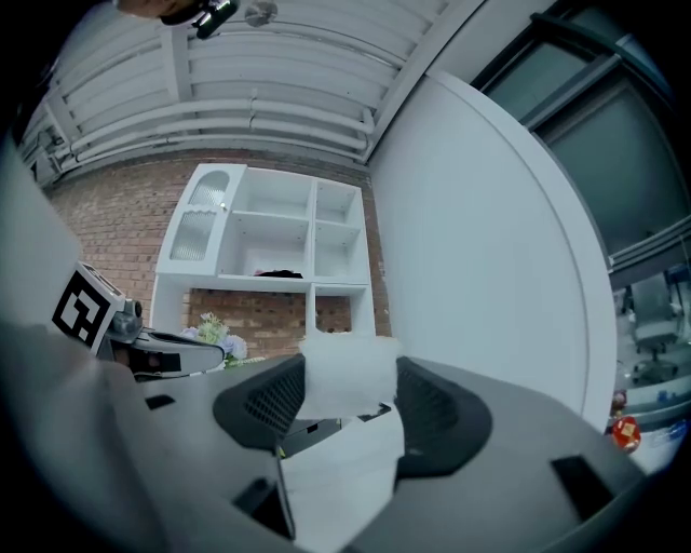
[request] Where along the depth axis is the spot at pixel (444, 144), counting from the camera?
[reply] About 67.6cm from the camera.
[request] Can you see the white block? True or false?
[reply] true
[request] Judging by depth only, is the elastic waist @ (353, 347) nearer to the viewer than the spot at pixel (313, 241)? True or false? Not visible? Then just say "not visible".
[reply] not visible
